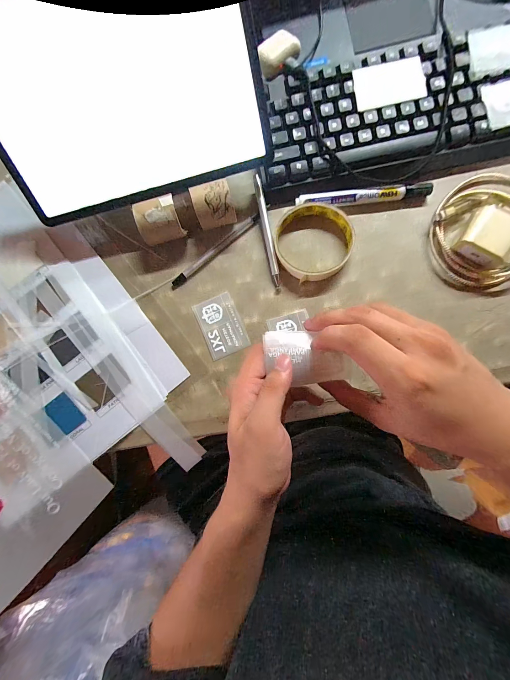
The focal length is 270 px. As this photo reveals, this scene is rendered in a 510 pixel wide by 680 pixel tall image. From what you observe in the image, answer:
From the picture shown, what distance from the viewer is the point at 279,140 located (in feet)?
0.97

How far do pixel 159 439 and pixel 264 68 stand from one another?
0.42 metres

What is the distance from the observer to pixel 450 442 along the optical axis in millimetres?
170

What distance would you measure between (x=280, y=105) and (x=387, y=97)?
11.2cm

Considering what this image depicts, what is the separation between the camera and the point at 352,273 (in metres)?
0.29

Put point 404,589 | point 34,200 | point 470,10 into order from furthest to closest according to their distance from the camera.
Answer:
point 470,10 → point 34,200 → point 404,589

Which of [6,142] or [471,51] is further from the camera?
[471,51]

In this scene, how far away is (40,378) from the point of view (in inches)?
11.79

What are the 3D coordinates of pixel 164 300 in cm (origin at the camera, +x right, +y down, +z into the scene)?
(-10.2, -4.4, 30.5)

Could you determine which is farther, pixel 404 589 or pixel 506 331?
pixel 506 331

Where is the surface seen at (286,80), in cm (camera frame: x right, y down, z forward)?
(3.5, -29.0, 30.2)

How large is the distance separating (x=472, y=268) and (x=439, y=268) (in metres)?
0.03

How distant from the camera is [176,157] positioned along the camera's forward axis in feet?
1.26

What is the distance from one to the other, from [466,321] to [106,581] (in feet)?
2.33

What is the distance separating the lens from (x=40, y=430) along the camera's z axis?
293 mm

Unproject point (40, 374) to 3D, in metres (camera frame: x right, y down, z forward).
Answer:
(-0.237, 0.039, 0.300)

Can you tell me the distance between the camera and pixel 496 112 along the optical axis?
274 mm

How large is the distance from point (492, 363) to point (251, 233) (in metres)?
0.29

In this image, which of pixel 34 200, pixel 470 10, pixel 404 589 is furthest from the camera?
pixel 470 10

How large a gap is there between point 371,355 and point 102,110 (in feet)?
1.32

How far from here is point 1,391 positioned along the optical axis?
29.9 cm

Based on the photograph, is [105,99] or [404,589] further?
[105,99]

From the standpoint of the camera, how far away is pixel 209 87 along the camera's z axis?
0.36 m
